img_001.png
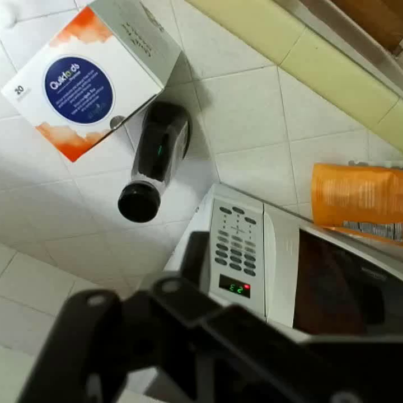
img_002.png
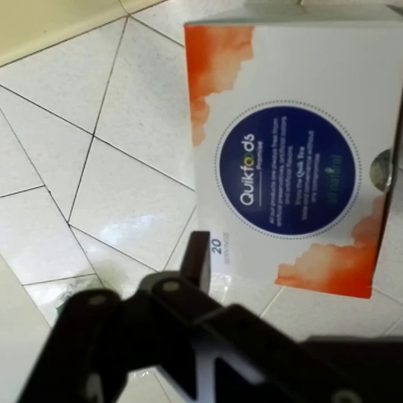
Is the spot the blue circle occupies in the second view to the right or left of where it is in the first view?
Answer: Right
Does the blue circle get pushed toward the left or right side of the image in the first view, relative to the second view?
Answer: Left
